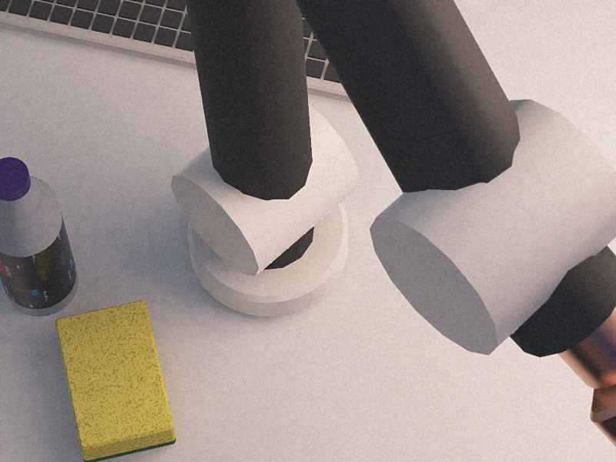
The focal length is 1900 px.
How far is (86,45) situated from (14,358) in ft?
0.98

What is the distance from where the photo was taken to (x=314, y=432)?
1.51 m

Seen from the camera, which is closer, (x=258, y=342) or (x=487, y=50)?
(x=258, y=342)

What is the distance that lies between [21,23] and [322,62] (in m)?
0.27

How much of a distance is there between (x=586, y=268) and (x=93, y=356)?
55.0 centimetres

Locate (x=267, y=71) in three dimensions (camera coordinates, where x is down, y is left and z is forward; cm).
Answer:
(-10.8, 2.7, 127.9)

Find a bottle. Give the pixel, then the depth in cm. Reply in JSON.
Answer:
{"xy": [33, 244], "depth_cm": 143.9}

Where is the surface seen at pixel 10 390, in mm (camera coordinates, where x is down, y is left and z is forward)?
(128, 239, 1524)

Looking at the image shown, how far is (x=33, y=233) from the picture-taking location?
4.698 feet

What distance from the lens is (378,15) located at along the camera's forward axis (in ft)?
3.34

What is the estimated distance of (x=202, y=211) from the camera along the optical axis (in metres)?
1.46

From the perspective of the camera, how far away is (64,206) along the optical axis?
1.60m

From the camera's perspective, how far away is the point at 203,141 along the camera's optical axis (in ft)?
5.33

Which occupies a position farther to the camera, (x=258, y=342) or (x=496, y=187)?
(x=258, y=342)

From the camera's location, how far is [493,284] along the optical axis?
40.15 inches

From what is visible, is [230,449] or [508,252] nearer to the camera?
[508,252]

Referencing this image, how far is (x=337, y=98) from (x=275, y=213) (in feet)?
0.78

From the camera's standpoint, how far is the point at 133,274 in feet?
5.15
